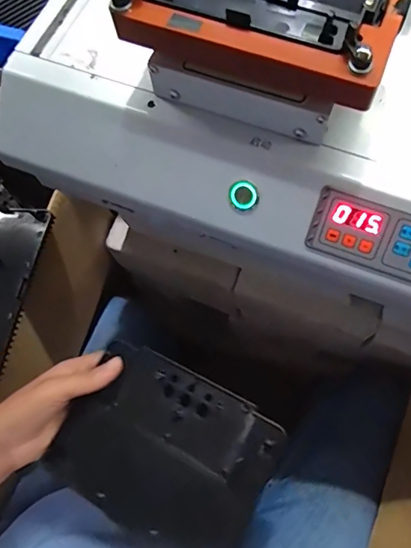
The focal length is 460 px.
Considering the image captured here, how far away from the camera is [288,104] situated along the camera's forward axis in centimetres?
27.3

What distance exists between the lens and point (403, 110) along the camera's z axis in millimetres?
297

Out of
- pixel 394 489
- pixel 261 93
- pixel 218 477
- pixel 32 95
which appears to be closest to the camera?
pixel 261 93

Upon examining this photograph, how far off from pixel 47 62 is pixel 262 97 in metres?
0.165

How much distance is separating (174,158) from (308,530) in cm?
44.9

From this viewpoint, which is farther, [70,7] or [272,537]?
[272,537]

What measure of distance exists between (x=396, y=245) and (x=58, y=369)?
12.79 inches

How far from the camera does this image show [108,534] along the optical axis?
488 mm

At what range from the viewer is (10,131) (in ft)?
1.115

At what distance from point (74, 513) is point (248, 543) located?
0.197m

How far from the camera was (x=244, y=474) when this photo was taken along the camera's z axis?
39.6 cm

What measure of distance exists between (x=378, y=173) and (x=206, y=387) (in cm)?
24.6

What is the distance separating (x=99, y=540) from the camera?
48.3 centimetres

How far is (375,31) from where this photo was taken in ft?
0.791

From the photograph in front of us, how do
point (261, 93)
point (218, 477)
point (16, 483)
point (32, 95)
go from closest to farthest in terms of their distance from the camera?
point (261, 93)
point (32, 95)
point (218, 477)
point (16, 483)

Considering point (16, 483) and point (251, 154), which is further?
point (16, 483)

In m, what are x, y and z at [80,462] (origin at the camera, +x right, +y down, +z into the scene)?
(-0.111, 0.167, 0.427)

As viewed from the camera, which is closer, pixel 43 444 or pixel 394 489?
pixel 43 444

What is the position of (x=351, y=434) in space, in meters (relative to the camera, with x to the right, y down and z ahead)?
(0.201, 0.218, 0.628)

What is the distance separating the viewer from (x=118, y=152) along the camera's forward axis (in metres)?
0.324

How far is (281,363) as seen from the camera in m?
1.010

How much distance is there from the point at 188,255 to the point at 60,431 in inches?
11.83

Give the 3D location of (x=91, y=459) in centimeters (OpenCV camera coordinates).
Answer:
(-10.1, 16.4, 42.7)
